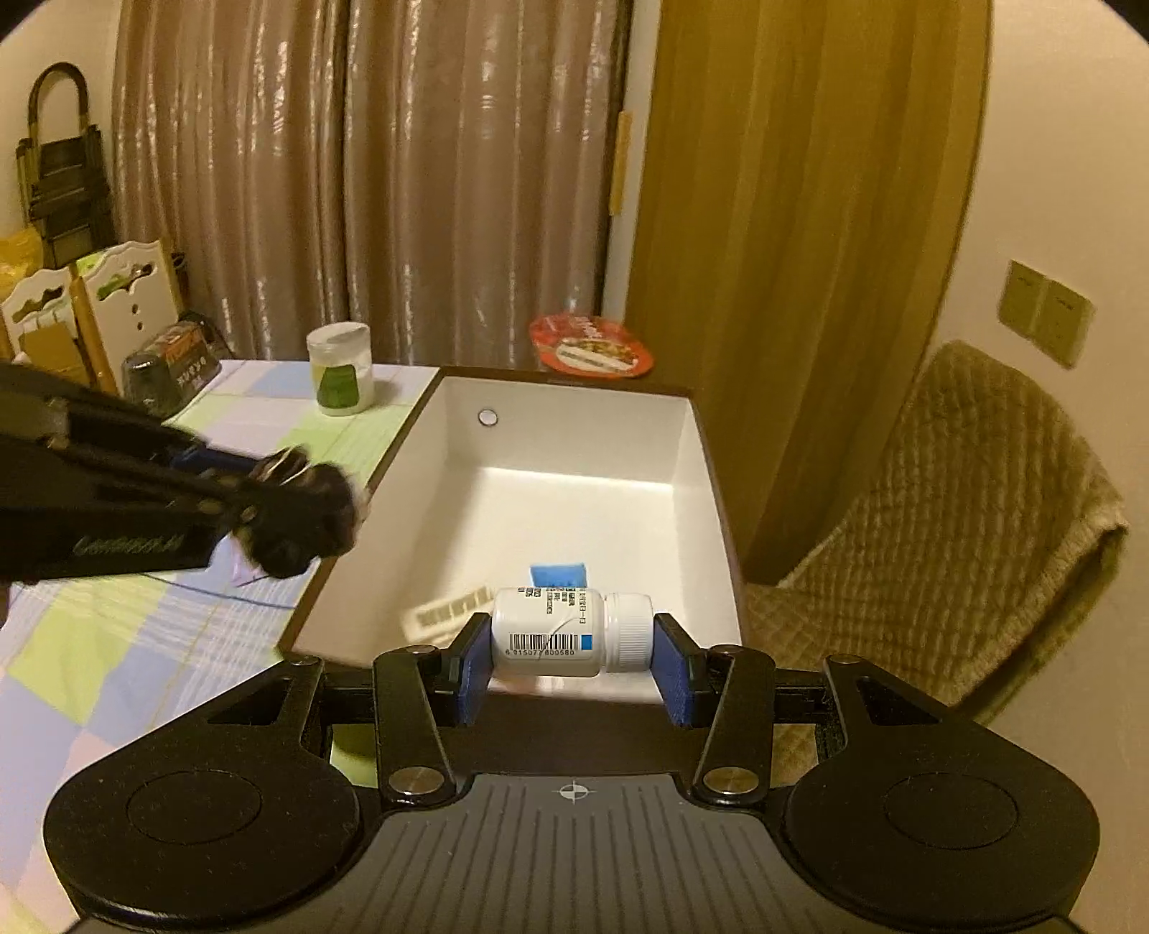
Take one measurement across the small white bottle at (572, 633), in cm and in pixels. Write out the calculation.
True size ≈ 2.3 cm
Opposite edges: (572, 588), (572, 676)
Size in pixels = 676 - 588 = 88 px
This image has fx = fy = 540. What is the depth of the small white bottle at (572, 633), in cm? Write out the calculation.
Distance from the camera = focal length · true size / size in pixels = 540 · 2.3 / 88 = 14.1 cm
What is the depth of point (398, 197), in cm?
135.8
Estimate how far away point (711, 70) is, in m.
0.509
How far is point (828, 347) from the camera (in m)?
0.740
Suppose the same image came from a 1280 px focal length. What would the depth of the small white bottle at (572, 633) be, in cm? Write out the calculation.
Distance from the camera = focal length · true size / size in pixels = 1280 · 2.3 / 88 = 33.5 cm
